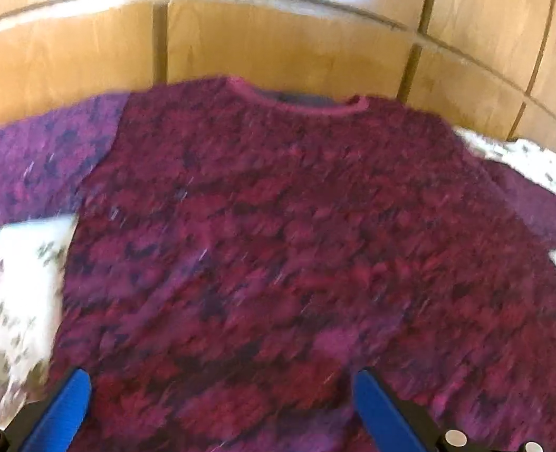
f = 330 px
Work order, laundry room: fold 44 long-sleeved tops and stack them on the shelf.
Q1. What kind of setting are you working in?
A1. You seem to be working over a bed, with a pale patterned cover and wooden panelling behind it.

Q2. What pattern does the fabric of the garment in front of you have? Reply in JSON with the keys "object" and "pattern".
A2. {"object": "garment", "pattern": "mottled, blotchy"}

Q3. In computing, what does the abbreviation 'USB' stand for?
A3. Universal Serial Bus

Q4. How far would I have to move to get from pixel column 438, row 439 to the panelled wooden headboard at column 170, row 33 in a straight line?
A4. 17.3 in

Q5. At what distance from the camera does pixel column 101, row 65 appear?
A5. 13.3 in

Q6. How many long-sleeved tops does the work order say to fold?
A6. 44 tops

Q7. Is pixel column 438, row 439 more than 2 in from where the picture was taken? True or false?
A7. true

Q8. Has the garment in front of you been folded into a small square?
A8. No, it's spread out.

